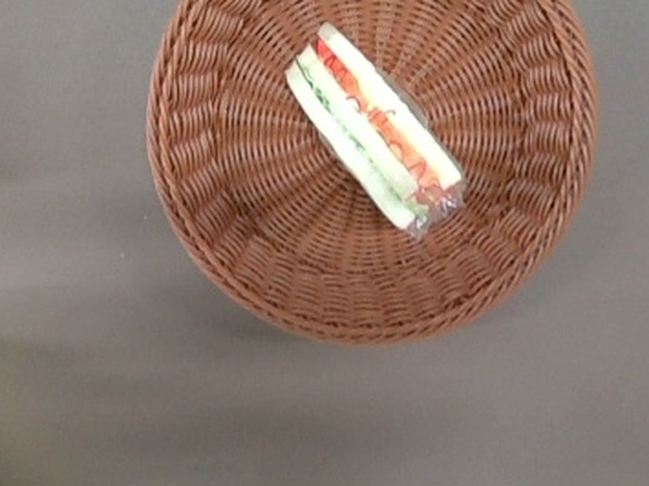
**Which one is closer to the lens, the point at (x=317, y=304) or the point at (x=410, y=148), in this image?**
the point at (x=410, y=148)

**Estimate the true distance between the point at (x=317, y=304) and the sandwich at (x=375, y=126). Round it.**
~15cm

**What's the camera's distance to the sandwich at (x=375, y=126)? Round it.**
~43cm

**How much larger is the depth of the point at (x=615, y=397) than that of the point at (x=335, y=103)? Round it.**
~13cm

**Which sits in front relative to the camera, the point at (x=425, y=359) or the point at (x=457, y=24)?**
the point at (x=457, y=24)

